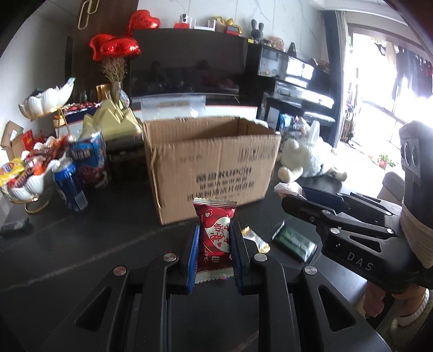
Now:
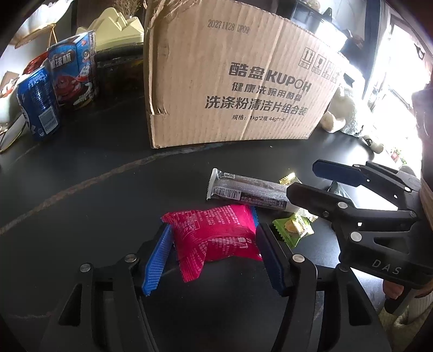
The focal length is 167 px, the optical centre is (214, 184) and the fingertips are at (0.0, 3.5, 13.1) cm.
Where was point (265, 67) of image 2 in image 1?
[216, 171]
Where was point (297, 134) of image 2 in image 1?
[253, 198]
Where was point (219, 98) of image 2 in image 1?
[194, 194]
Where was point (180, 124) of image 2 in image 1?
[175, 211]
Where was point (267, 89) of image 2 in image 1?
[221, 182]
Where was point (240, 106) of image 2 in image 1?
[207, 195]
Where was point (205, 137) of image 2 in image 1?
[190, 216]
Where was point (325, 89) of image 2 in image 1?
[265, 164]
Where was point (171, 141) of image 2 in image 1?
[171, 220]
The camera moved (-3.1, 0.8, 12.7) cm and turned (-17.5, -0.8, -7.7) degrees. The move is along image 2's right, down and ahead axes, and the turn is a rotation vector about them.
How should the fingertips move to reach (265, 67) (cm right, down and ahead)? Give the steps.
Same point in image 1: (216, 171)
Lens distortion: too large to triangulate
Estimated depth: about 11.6 cm
Right of the camera: about 4.5 cm
Down from the camera: about -10.4 cm
From the fingertips = (right, down, depth) - fingertips = (4.5, -10.4, 11.6) - (0.0, 3.5, 13.1) = (4.5, -13.9, -1.5) cm
Between the fingers? no
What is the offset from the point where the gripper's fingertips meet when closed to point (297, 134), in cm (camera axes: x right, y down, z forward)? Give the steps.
Same point in image 1: (253, 198)
Lens distortion: too large to triangulate
Estimated depth: about 21.4 cm
Right of the camera: about 12.1 cm
Down from the camera: about -7.2 cm
From the fingertips = (right, down, depth) - fingertips = (12.1, -7.2, 21.4) - (0.0, 3.5, 13.1) = (12.1, -10.7, 8.3) cm
Between the fingers? no
